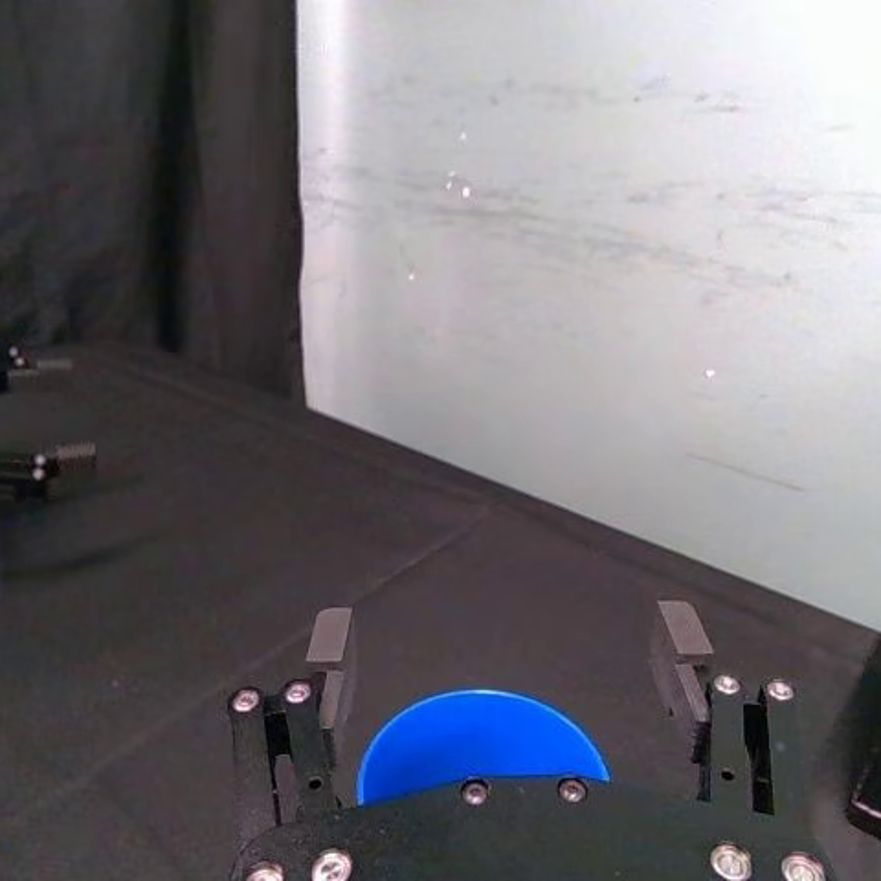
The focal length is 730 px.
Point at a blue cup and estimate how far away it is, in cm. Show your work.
Pixel: (457, 735)
Endpoints: (367, 751), (583, 731)
Size in pixels = sqrt((583 - 367)^2 + (751 - 731)^2) = 217 px
Real size ≈ 5.9 cm
Distance from the camera = focal length * real size / size in pixels = 730 * 5.9 / 217 = 19.8 cm
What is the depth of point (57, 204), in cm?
74.9
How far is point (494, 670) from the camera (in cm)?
36.9
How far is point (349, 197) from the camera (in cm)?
93.9
